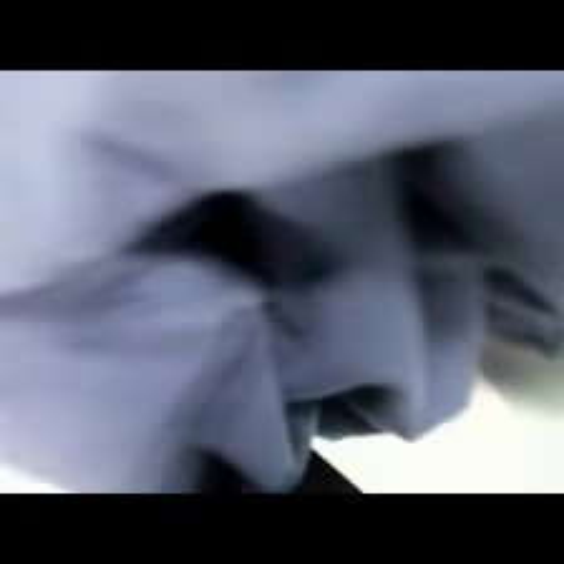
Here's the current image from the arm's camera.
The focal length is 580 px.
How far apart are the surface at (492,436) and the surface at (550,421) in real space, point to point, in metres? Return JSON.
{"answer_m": 0.016}

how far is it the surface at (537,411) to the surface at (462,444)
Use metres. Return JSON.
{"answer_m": 0.024}

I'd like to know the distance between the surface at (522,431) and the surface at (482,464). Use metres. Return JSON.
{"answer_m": 0.016}

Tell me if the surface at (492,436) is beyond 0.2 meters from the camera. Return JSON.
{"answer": false}

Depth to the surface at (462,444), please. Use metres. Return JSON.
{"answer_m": 0.160}

